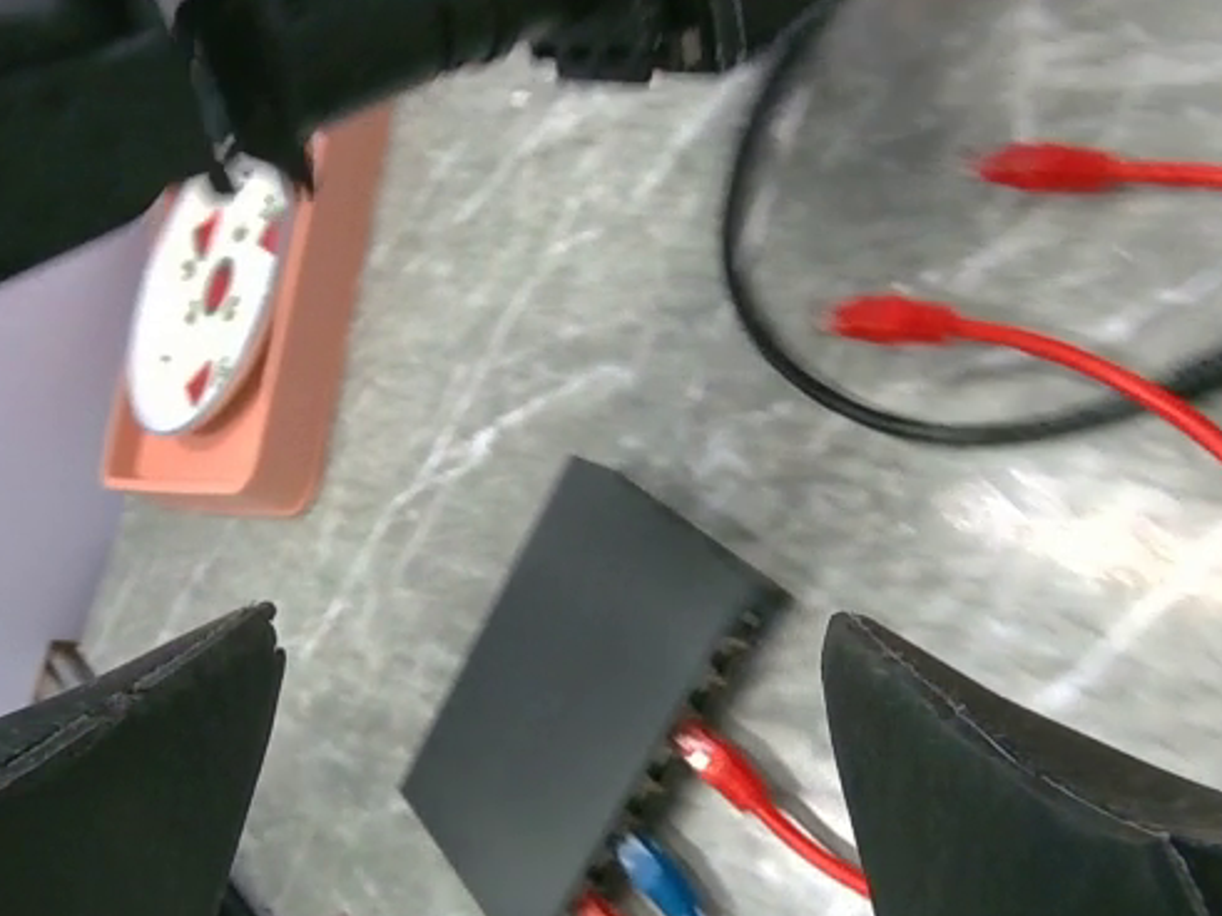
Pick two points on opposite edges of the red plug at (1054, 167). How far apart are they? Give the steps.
Actual size ≈ 4.2 cm
Opposite edges: (979, 164), (1123, 170)
Apparent size = sqrt((1123 - 979)^2 + (170 - 164)^2) = 144 px
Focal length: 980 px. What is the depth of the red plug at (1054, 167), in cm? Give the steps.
Distance from the camera = focal length * actual size / apparent size = 980 * 4.2 / 144 = 28.6 cm
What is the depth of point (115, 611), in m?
0.713
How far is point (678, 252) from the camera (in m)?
0.395
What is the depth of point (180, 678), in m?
0.115
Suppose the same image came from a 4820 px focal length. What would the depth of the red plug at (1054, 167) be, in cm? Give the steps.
Distance from the camera = focal length * actual size / apparent size = 4820 * 4.2 / 144 = 140.6 cm
